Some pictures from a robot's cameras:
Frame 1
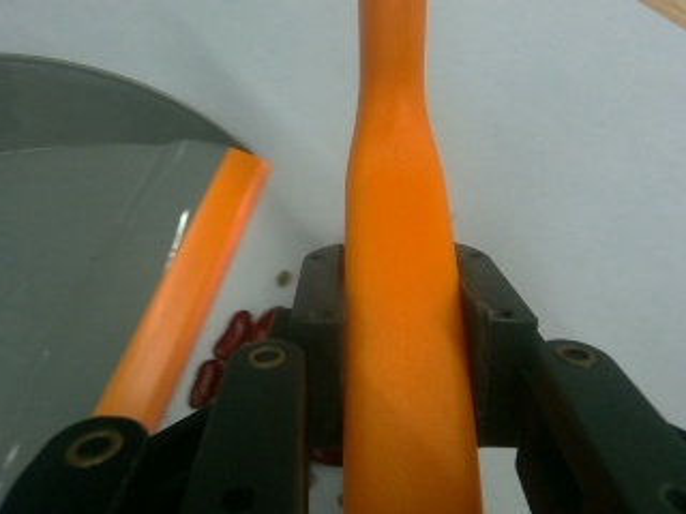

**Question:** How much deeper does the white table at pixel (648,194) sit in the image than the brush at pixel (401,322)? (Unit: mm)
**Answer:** About 101mm

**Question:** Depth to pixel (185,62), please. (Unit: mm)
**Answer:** About 207mm

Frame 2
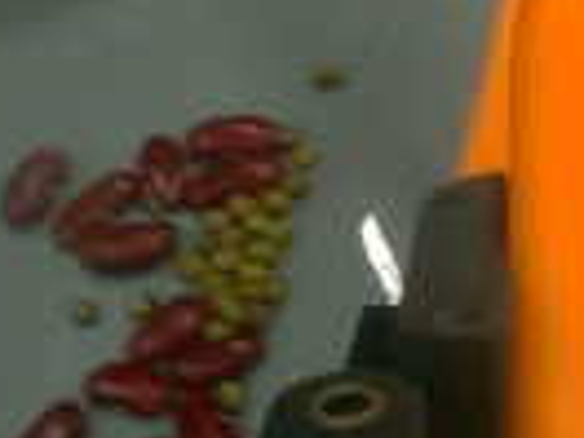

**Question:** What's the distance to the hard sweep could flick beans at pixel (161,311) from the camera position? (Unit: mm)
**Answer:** About 174mm

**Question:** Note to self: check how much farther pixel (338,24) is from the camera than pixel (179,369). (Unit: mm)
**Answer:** About 34mm

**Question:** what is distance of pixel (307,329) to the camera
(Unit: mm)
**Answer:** About 167mm

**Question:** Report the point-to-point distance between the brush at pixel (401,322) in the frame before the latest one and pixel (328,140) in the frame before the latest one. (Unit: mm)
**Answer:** About 123mm

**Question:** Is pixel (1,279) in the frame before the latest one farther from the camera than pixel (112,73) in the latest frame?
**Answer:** No

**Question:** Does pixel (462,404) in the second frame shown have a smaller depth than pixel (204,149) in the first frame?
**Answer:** Yes

